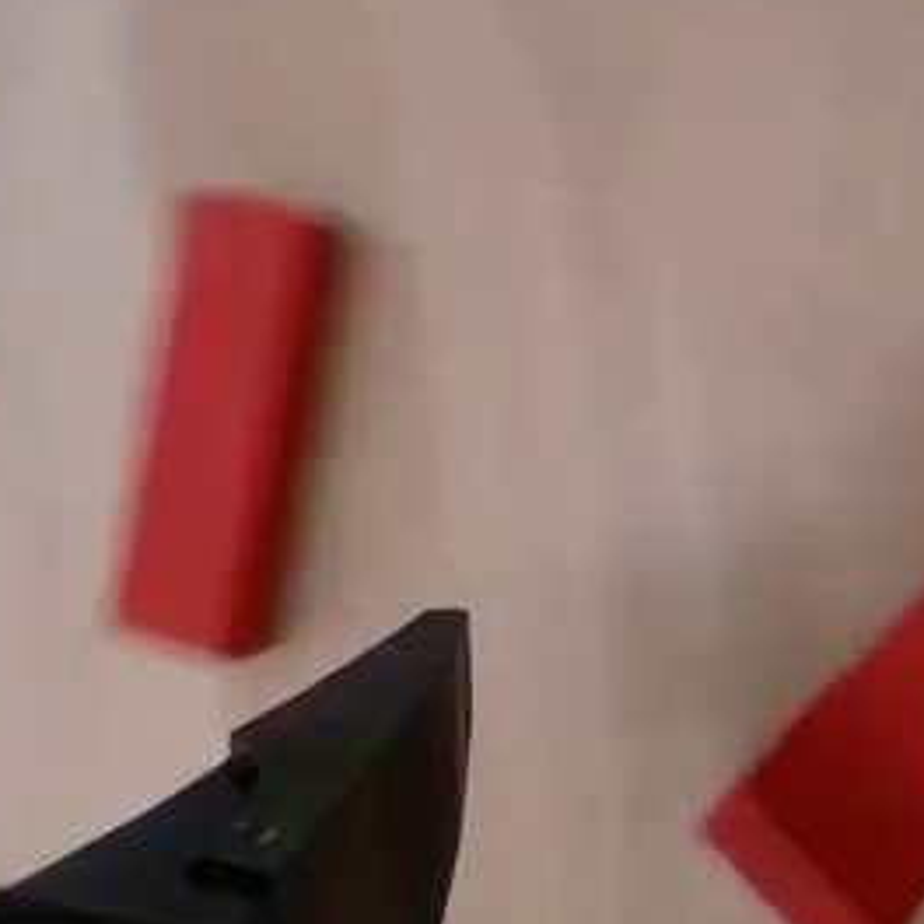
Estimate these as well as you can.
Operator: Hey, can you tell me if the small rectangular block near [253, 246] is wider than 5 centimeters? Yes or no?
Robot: no
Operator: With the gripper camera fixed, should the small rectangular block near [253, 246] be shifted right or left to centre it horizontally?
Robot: right
